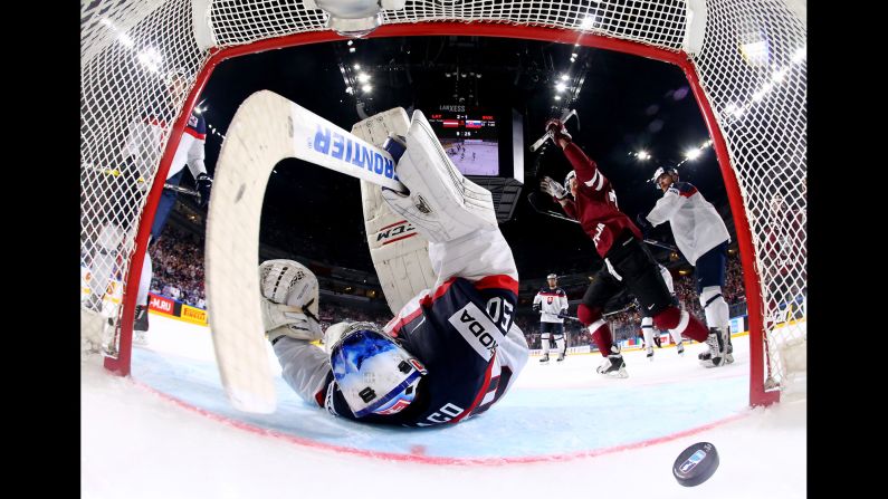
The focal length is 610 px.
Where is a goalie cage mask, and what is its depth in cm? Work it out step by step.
Pixel: (374, 371)
Edges: (342, 334), (406, 408)
Size in pixels = sqrt((406 - 342)^2 + (408 - 334)^2) = 98 px
Actual size ≈ 22.4 cm
Depth = focal length * actual size / size in pixels = 610 * 22.4 / 98 = 139.4 cm
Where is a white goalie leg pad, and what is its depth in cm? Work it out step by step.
Pixel: (390, 226)
Edges: (376, 114), (403, 304)
Size in pixels = sqrt((403 - 376)^2 + (304 - 114)^2) = 192 px
Actual size ≈ 66.5 cm
Depth = focal length * actual size / size in pixels = 610 * 66.5 / 192 = 211.3 cm
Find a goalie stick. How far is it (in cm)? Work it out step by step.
Pixel: (240, 227)
Edges: (231, 403), (296, 104)
Size in pixels = sqrt((296 - 231)^2 + (403 - 104)^2) = 306 px
Actual size ≈ 43.4 cm
Depth = focal length * actual size / size in pixels = 610 * 43.4 / 306 = 86.5 cm
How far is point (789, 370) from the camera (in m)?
1.69
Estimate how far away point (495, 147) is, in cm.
305.4
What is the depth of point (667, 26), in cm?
182.6
